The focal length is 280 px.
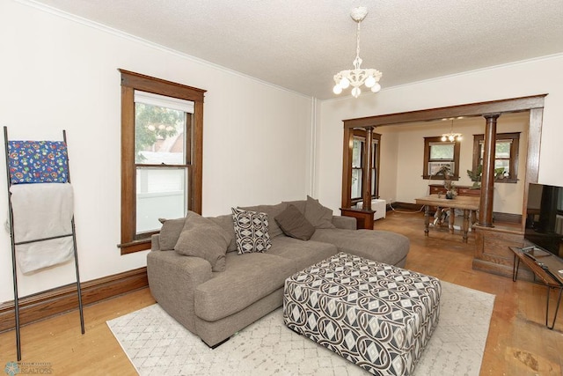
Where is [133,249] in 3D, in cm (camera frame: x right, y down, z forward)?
(-168, 70, 312)

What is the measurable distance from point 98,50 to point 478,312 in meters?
4.59

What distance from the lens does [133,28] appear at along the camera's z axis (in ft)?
9.23

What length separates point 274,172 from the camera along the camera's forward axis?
482 cm

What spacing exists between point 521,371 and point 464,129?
7590mm

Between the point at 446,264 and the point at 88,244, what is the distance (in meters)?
4.65

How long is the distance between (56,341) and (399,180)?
930 cm

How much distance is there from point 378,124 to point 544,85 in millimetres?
2123

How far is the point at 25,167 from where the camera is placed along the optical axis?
2299 millimetres

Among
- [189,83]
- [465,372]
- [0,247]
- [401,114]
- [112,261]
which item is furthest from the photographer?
[401,114]

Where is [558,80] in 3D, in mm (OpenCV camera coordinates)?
(3283, -1274, 3277)

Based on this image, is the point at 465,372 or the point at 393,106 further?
the point at 393,106

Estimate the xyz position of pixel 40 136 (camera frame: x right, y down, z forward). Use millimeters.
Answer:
(-2169, -458, 2480)

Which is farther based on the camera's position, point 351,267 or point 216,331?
point 351,267

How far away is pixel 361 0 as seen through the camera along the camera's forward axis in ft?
7.29

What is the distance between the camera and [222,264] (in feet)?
8.14

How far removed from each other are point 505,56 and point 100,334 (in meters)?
5.18

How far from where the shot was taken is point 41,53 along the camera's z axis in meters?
2.45

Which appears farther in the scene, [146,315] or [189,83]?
[189,83]

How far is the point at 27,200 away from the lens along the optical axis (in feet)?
7.24

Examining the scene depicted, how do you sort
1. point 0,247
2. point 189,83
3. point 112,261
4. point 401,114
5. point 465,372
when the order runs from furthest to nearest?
point 401,114 → point 189,83 → point 112,261 → point 0,247 → point 465,372

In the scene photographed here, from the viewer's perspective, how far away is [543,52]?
10.6 ft

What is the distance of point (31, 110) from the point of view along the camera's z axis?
7.96 feet
